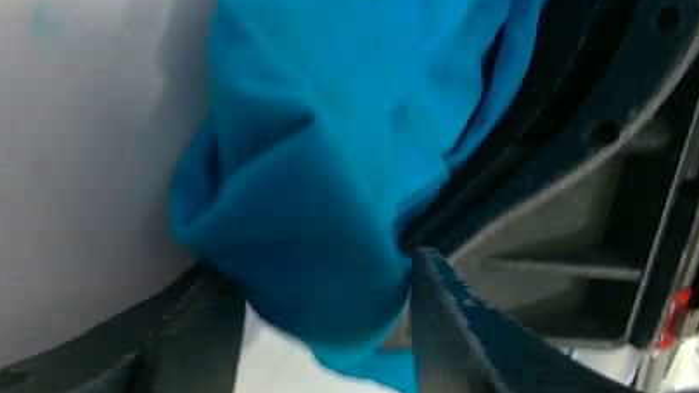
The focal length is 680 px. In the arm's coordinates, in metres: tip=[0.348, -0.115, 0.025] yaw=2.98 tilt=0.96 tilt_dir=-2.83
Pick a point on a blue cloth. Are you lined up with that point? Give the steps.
Blue cloth: at (353, 97)
Spot straight below the gripper: (263, 228)
Error right in the picture ~ 0.004 m
Error up in the picture ~ 0.038 m
Picture right, in the arm's axes = (cos(yaw), sin(yaw)) = (cos(2.98), sin(2.98)) = (-0.987, 0.161)
Picture up, in the arm's axes = (-sin(yaw), cos(yaw)) = (-0.161, -0.987)
Move = error right * picture right + error up * picture up = 0.004 * (-0.987, 0.161) + 0.038 * (-0.161, -0.987) = (-0.010, -0.037) m
Goal = tip + move = (0.348, -0.115) + (-0.010, -0.037) = (0.338, -0.152) m
Distance to move = sqrt((-0.010)**2 + (-0.037)**2) = 0.038 m
Lined up (within 0.02 m)? 0.038 >= 0.02, so no
